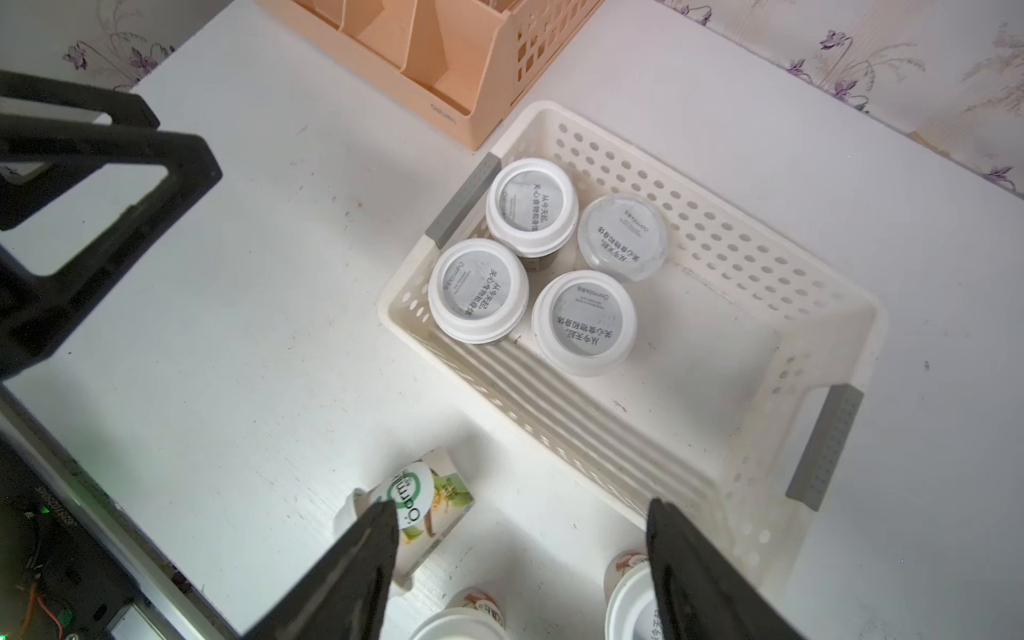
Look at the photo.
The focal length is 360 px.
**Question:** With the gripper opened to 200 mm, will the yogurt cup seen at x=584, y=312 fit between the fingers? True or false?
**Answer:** True.

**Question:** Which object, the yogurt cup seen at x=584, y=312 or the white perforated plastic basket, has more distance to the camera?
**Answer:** The white perforated plastic basket.

